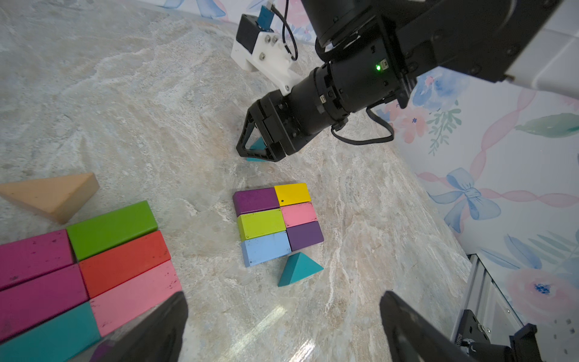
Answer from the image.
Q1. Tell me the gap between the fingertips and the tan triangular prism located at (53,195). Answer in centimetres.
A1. 20.0 centimetres

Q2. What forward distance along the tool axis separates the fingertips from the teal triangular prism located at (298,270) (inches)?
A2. 4.4 inches

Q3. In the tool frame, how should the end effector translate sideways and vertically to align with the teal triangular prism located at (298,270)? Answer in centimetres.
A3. right: 1.6 centimetres, down: 10.9 centimetres

